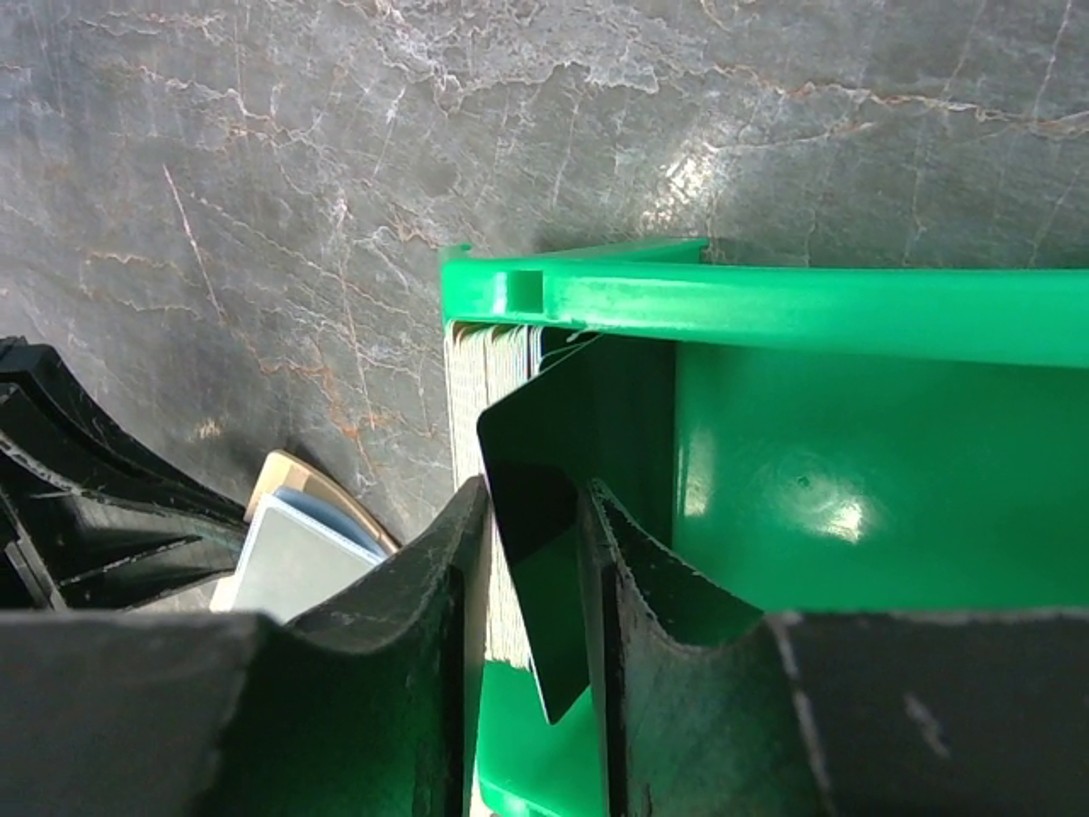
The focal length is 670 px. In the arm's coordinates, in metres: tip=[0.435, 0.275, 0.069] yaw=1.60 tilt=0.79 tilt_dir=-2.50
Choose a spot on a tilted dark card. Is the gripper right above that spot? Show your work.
Tilted dark card: pixel (545, 511)
Where the gripper would land: (624, 428)
Offset right in the image ~ 0.010 m (as if seen from straight overhead; perspective puts the point's pixel left of the landing spot)
Offset up in the image ~ 0.002 m
Image right, in the arm's axes = (cos(yaw), sin(yaw)) = (cos(1.60), sin(1.60)) = (-0.029, 1.000)
Image up, in the arm's axes = (-sin(yaw), cos(yaw)) = (-1.000, -0.029)
Move = offset right * image right + offset up * image up = 0.010 * (-0.029, 1.000) + 0.002 * (-1.000, -0.029) = (-0.002, 0.010) m
Target = tip + move = (0.435, 0.275) + (-0.002, 0.010) = (0.433, 0.285) m
Length of the move = sqrt((-0.002)**2 + 0.010**2) = 0.010 m
Lined up (within 0.02 m)? 0.010 < 0.02, so yes
